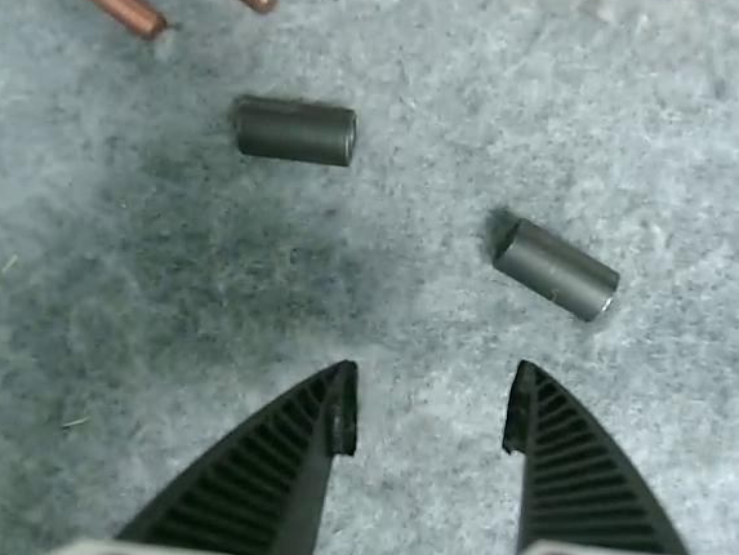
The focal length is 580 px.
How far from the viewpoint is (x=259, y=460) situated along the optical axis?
0.10m

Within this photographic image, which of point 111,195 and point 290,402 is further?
point 111,195

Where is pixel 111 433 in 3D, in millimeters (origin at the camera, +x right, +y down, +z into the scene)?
(-75, 45, 174)

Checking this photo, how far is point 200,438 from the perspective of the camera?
0.17 m

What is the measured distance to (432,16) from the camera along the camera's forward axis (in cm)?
19.4

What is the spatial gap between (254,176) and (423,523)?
0.385 feet

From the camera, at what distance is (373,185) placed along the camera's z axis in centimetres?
18.6

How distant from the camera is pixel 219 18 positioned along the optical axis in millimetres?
195

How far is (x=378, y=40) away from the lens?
0.19m

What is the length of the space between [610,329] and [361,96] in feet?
0.36

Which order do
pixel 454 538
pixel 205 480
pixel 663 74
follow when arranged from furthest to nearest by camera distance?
pixel 663 74 → pixel 454 538 → pixel 205 480

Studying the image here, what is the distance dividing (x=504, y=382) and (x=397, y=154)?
79mm

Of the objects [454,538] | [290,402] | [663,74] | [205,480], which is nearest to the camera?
[205,480]

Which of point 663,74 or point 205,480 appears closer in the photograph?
point 205,480

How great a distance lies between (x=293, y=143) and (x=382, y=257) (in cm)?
4.4

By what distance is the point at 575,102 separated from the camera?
189 millimetres

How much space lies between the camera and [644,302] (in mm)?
179

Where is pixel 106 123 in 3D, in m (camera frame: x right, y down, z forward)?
(-0.083, -0.049, 0.189)

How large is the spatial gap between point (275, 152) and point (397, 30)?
0.198 feet

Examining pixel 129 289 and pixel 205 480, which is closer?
pixel 205 480

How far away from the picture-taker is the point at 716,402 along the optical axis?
172 mm

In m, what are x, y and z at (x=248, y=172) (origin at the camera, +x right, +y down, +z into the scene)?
(-0.038, -0.033, 0.187)

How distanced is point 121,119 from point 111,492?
0.372 ft
